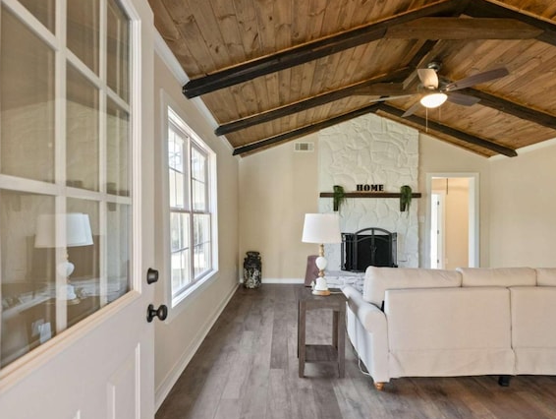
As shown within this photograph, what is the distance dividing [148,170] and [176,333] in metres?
1.75

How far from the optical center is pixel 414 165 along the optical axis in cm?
632

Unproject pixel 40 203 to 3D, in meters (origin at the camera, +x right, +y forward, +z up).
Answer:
(-0.54, 0.76, 0.01)

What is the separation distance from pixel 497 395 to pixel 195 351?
2463mm

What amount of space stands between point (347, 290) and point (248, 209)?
3693 millimetres

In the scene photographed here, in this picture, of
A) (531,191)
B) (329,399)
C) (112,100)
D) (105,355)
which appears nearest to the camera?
(105,355)

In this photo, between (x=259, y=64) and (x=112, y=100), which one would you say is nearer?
(x=112, y=100)

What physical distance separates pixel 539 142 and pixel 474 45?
277 cm

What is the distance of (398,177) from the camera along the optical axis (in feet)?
20.7

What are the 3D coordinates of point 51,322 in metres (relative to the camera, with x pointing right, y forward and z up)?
(-0.54, 0.78, -0.27)

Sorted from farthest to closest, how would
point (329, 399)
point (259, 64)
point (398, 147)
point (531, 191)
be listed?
1. point (398, 147)
2. point (531, 191)
3. point (259, 64)
4. point (329, 399)

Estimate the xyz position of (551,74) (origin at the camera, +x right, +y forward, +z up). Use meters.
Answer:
(3.00, 3.56, 1.48)

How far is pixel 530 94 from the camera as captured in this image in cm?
404

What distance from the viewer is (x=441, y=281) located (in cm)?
241

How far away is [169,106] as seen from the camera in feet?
8.45

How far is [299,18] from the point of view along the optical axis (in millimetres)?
2528

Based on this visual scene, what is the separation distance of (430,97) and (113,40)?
3110mm

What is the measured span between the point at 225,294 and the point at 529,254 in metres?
5.01

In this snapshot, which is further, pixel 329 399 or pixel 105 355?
pixel 329 399

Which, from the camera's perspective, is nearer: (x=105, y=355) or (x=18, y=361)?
(x=18, y=361)

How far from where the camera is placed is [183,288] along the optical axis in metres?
3.06

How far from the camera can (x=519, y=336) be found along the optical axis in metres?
2.39

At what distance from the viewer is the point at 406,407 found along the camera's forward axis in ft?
7.16
